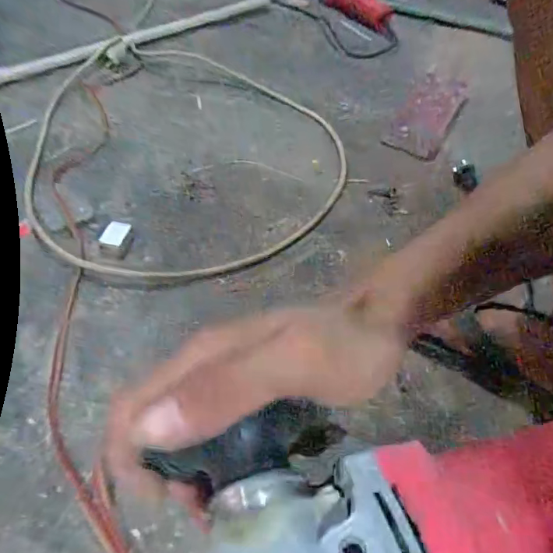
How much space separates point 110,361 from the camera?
1.626ft

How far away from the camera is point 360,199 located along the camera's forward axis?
0.70 metres

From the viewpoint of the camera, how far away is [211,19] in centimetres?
107.6

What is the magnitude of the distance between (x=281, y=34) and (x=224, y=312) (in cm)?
86.4

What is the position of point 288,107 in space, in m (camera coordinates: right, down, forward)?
(0.023, -0.326, 0.871)

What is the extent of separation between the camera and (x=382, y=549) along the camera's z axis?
14.3cm

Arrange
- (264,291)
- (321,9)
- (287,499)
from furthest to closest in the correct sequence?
(321,9) → (264,291) → (287,499)

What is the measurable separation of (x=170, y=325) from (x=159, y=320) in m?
0.02

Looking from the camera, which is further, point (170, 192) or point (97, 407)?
point (170, 192)

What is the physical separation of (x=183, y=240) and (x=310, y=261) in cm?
18.0

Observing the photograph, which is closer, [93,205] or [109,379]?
[109,379]

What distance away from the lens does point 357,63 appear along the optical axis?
1055mm

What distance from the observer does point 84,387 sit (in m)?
0.47

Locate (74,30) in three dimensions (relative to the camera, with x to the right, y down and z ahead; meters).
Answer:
(-0.479, -0.583, 1.068)

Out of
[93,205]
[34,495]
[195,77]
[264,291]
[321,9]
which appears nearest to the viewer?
[34,495]

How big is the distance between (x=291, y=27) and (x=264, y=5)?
12.4cm

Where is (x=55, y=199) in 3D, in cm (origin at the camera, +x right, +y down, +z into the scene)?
(-30.7, -10.8, 62.6)

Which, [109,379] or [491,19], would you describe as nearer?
[109,379]

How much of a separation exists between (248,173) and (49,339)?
385 mm

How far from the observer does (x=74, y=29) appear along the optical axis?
1066 millimetres

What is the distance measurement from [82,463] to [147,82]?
72.4cm

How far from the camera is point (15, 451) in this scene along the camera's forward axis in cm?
42.4

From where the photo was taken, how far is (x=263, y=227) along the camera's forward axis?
2.128 ft
